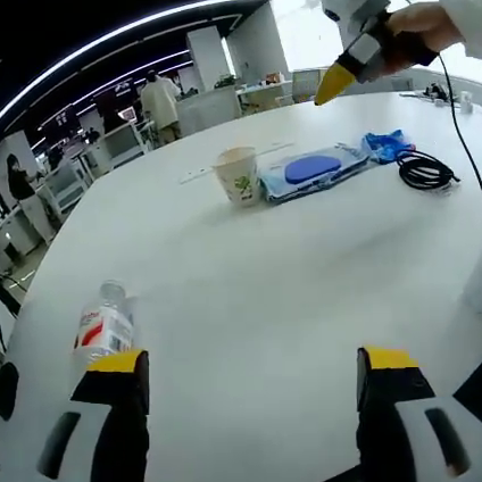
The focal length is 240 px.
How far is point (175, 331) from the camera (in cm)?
22.8
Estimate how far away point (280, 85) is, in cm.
294.3
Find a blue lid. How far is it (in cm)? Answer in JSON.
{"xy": [305, 168], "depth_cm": 39.8}
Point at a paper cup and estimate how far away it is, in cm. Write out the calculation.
Position in the image: (234, 168)
Edges: (219, 180), (256, 175)
Apparent span = √((256 - 219)² + (180 - 175)²) = 37 px
Physical span ≈ 5.5 cm
Depth = focal length × physical span / apparent span = 240 × 5.5 / 37 = 35.7 cm
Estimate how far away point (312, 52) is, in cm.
286.4
